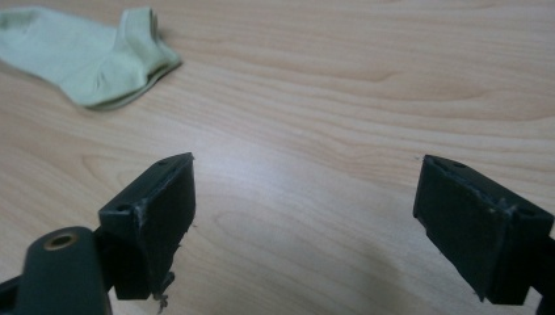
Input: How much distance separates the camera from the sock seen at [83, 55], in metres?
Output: 0.223
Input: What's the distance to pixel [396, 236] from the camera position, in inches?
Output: 4.8
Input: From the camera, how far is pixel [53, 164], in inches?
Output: 6.6
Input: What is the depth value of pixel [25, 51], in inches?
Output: 9.5
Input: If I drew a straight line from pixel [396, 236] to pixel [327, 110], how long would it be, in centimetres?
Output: 8.1
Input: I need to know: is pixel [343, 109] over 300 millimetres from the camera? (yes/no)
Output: no
